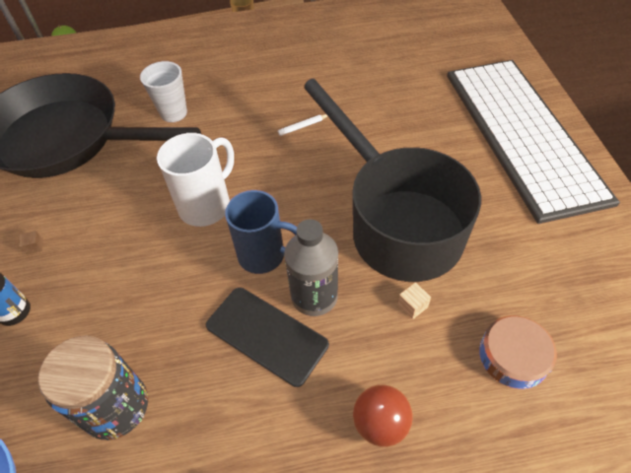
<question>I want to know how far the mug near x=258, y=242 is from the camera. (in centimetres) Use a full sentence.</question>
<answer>The picture puts the mug near x=258, y=242 at a depth of 68.6 cm.</answer>
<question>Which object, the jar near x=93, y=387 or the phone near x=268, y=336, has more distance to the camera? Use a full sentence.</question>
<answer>Of the jar near x=93, y=387 and the phone near x=268, y=336, the more distant from the viewpoint is the phone.</answer>
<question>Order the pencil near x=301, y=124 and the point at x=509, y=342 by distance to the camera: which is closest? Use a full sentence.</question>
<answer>In the comparison between the pencil near x=301, y=124 and the point at x=509, y=342, the closer to the camera is the point at x=509, y=342.</answer>
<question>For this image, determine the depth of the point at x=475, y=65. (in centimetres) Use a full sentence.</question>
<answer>The distance from the camera to the point at x=475, y=65 is 100.2 cm.</answer>
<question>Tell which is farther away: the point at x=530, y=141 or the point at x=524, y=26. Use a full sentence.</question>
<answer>Between the point at x=530, y=141 and the point at x=524, y=26, the greater distance from the camera belongs to the point at x=524, y=26.</answer>
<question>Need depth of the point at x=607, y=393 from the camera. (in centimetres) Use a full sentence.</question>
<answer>The z-distance from the camera to the point at x=607, y=393 is 63.3 cm.</answer>
